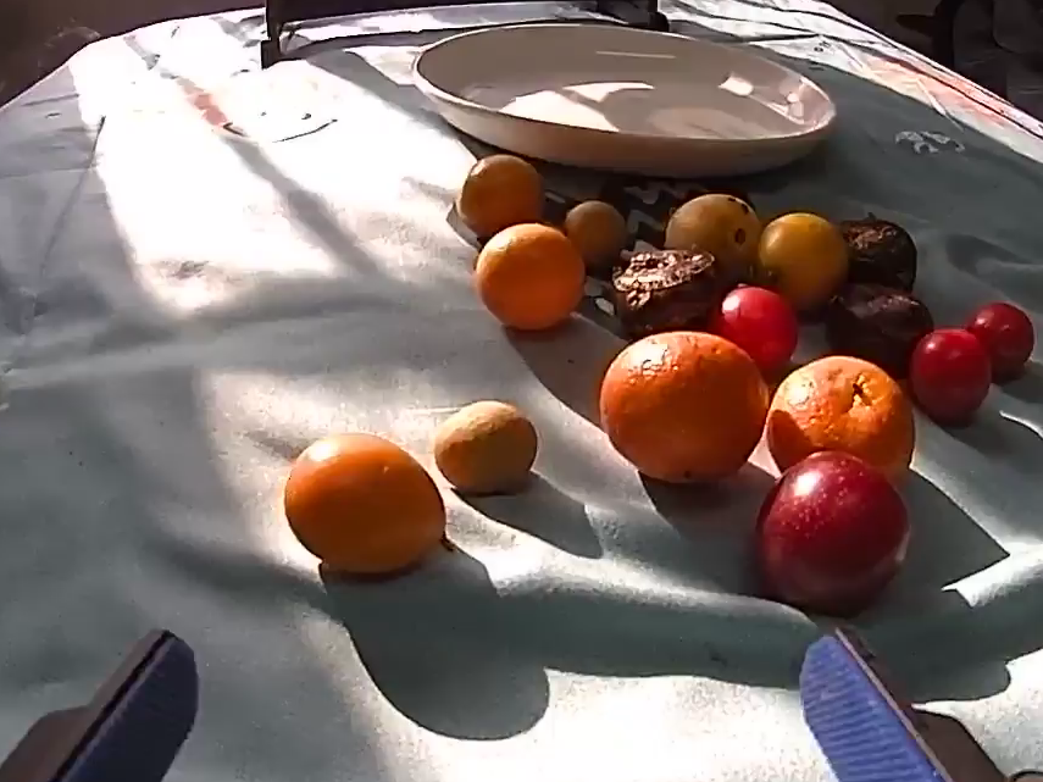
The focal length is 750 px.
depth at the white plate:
0.456 metres
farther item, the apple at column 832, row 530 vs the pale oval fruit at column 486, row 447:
the pale oval fruit
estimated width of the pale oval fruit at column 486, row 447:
0.028 metres
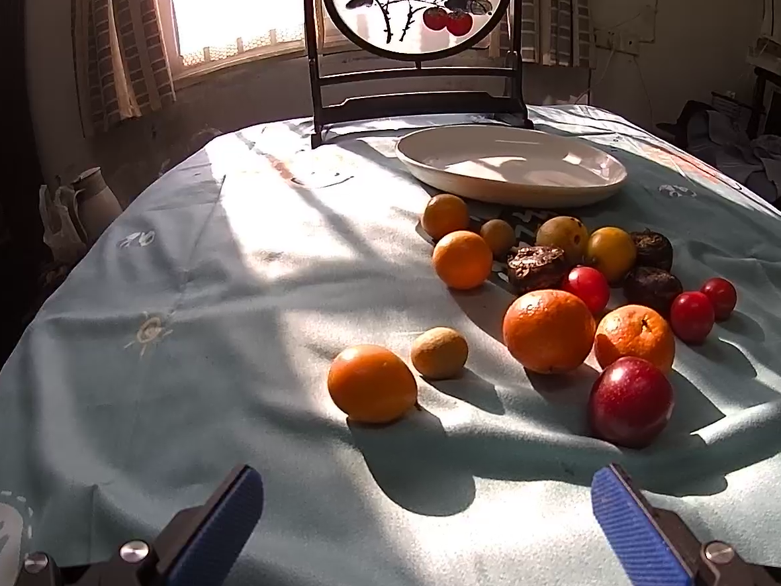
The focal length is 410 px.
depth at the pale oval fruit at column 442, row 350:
0.195 metres
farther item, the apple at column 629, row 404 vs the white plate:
the white plate
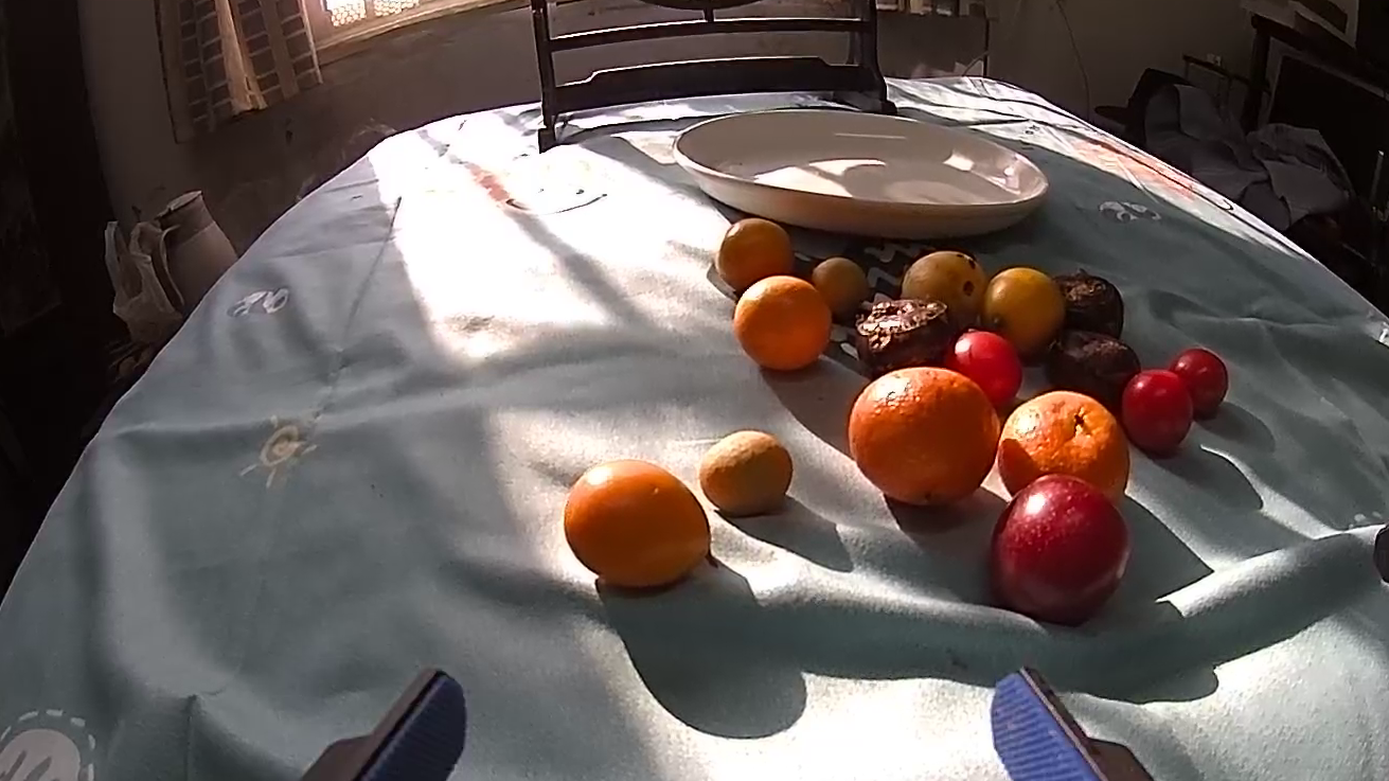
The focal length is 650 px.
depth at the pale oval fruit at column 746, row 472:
0.192 metres
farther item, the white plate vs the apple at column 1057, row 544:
the white plate
